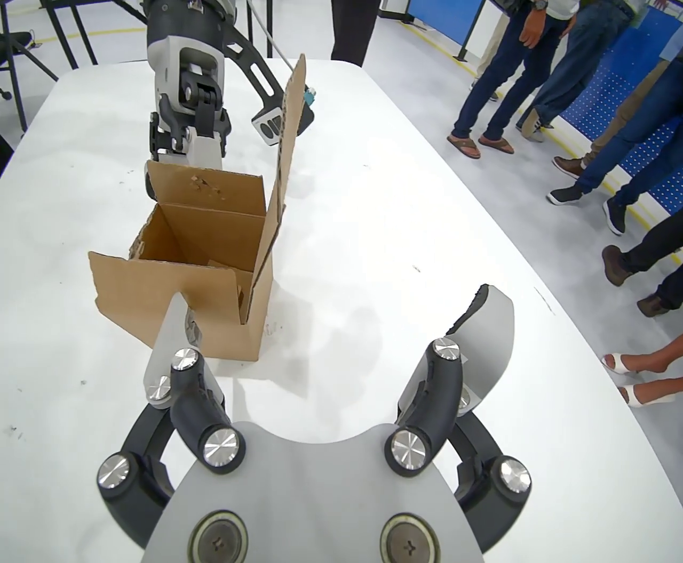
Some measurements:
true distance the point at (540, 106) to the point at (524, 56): 0.76 m.
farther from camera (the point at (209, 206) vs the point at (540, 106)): The point at (540, 106).
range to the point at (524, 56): 1.23 m.
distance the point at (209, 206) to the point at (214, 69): 0.11 m.
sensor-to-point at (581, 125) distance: 1.96 m.
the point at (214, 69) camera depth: 0.19 m.
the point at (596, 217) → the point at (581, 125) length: 1.04 m.
